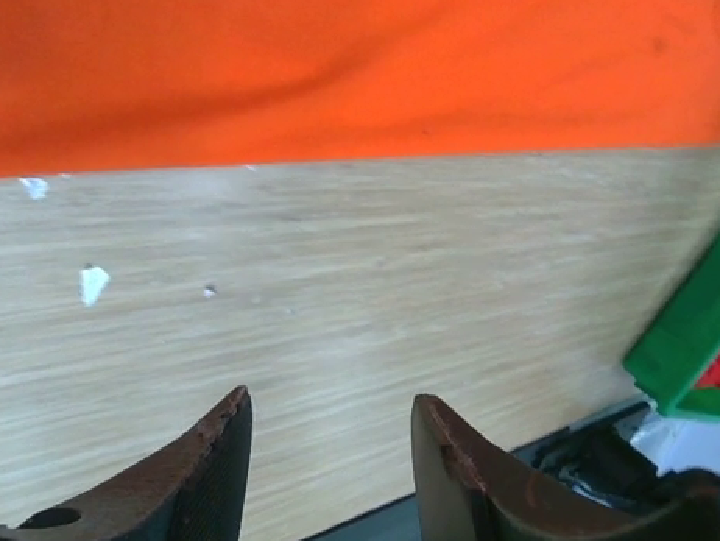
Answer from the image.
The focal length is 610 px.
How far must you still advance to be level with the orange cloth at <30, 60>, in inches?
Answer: 3.1 in
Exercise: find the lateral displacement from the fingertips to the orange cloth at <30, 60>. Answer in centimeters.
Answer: left: 8.2 cm
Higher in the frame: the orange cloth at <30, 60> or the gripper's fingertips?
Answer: the orange cloth at <30, 60>
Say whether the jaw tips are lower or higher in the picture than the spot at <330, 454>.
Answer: higher
